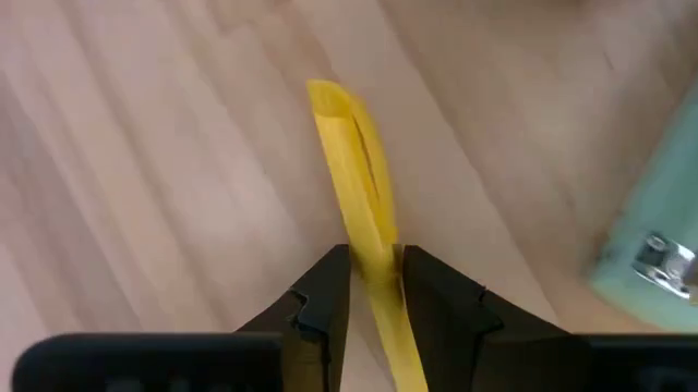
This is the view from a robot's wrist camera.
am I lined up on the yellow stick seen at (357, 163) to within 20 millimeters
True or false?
false
